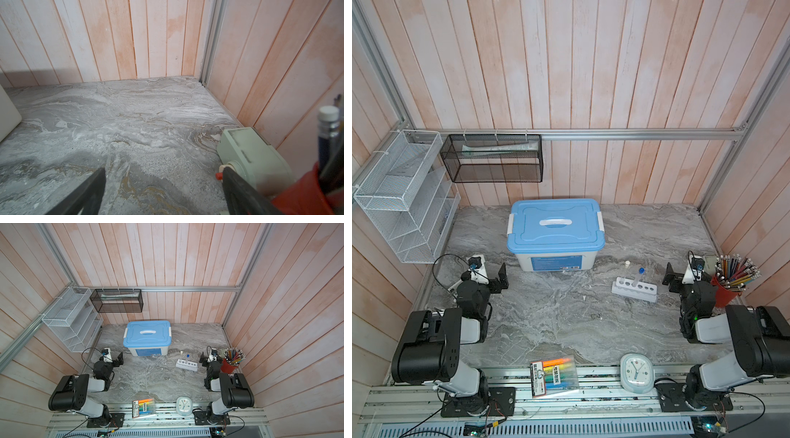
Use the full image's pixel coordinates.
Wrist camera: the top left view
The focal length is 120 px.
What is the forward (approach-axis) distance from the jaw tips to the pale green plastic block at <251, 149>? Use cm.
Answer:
about 6.6 centimetres
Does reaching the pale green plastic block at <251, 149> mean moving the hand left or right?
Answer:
right
